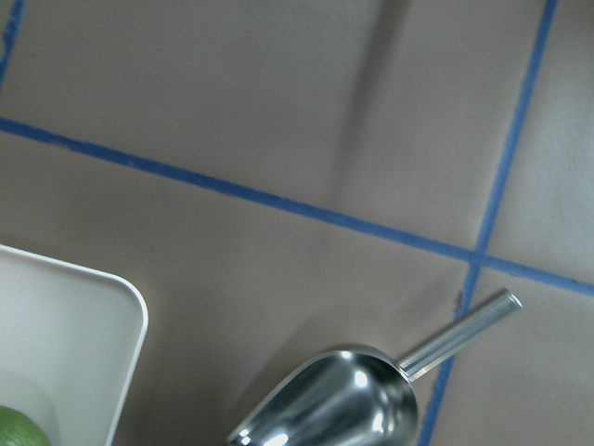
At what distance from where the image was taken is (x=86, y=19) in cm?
33.1

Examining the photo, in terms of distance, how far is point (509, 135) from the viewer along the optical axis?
14.17 inches

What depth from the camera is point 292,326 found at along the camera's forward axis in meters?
0.347

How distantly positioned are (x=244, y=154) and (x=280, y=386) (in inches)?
7.02

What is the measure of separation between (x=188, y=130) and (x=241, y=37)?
85 mm

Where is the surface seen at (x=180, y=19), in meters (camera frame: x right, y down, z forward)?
(-0.092, -0.159, 0.337)

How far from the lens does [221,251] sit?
0.342m

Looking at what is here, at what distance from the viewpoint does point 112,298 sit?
0.330m

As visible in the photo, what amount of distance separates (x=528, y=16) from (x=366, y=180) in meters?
0.198

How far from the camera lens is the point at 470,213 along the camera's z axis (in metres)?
0.358

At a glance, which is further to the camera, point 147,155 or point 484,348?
point 484,348

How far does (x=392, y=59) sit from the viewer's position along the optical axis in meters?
0.351

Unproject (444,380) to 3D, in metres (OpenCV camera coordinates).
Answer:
(0.123, 0.133, 0.358)

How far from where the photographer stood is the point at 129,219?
336 millimetres

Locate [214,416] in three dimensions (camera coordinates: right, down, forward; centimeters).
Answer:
(-6.6, 15.7, 34.3)

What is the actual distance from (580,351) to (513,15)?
0.961ft

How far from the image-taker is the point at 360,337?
35.2 centimetres

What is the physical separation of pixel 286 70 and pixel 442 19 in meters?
0.137

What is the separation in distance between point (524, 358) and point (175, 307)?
29.5 cm
